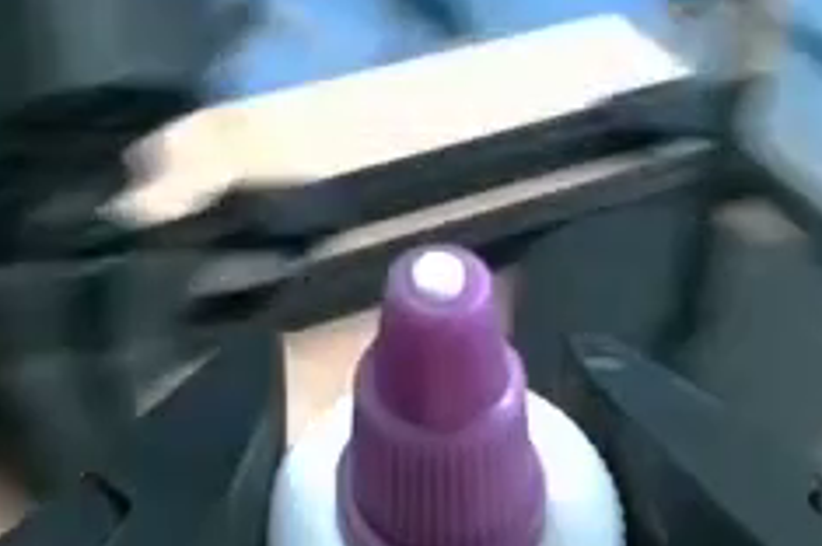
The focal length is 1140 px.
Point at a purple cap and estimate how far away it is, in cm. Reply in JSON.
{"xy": [438, 495], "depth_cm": 7.7}
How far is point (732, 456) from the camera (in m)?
0.077
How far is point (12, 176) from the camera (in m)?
0.273
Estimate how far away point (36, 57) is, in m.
0.257
